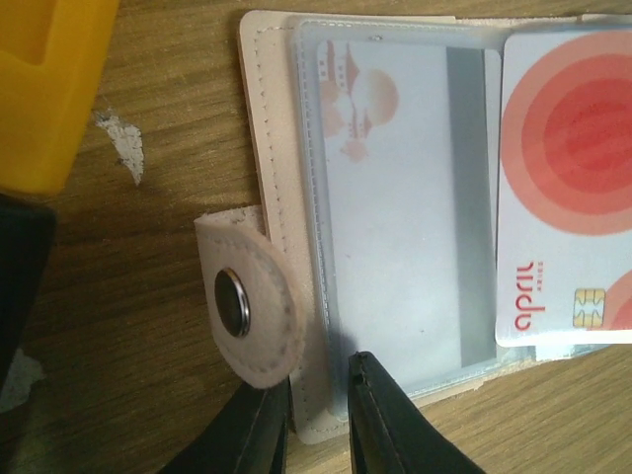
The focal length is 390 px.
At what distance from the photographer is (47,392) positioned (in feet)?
0.268

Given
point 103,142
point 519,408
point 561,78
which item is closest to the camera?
point 103,142

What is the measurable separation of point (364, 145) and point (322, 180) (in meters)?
0.013

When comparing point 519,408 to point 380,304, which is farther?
point 519,408

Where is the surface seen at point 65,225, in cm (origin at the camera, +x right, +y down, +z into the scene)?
(-5.2, -0.3, 8.0)

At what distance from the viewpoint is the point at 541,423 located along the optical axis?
0.422 feet

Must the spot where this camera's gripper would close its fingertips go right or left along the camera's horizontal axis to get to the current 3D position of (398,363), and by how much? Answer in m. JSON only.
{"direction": "right", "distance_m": 0.021}

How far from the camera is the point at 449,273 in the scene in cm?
10.3

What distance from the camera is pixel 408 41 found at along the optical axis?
3.76 inches

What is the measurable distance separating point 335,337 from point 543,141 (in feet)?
0.250

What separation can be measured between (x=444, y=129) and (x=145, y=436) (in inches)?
4.09

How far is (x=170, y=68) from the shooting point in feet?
0.275

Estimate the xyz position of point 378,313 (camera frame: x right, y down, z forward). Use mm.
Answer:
(16, 18, 98)

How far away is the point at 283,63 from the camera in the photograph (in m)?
0.088

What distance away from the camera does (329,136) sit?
0.298 feet

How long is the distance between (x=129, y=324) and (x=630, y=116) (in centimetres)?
13.8

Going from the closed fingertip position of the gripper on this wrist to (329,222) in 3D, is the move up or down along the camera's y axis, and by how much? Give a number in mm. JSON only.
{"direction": "up", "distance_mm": 39}

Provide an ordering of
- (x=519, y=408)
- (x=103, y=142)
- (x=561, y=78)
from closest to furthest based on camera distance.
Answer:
(x=103, y=142)
(x=561, y=78)
(x=519, y=408)

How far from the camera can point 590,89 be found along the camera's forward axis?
10.2cm

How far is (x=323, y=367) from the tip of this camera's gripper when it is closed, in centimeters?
0.3

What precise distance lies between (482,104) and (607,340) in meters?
0.076

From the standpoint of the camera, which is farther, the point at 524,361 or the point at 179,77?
the point at 524,361

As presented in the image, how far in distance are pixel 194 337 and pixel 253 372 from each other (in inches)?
0.84

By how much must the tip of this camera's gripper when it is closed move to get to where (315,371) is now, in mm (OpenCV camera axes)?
(-1, -2, 0)

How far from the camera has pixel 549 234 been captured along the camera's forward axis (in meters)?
0.106

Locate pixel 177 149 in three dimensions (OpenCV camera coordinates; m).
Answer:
(-0.030, -0.020, 0.086)

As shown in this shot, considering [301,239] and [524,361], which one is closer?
[301,239]
